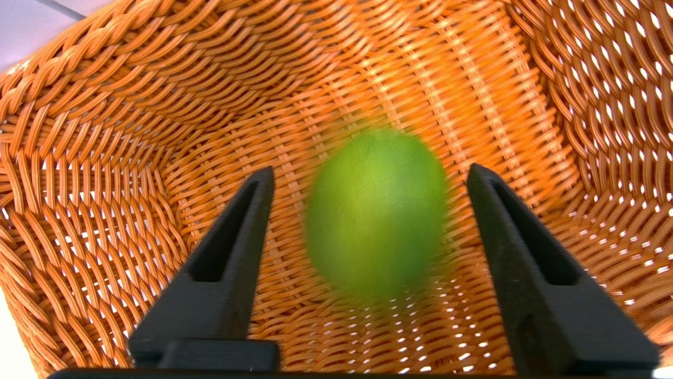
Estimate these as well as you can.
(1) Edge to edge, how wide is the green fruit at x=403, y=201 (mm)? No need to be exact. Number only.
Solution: 74
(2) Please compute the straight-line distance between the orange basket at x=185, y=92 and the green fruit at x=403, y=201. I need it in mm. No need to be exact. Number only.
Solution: 126
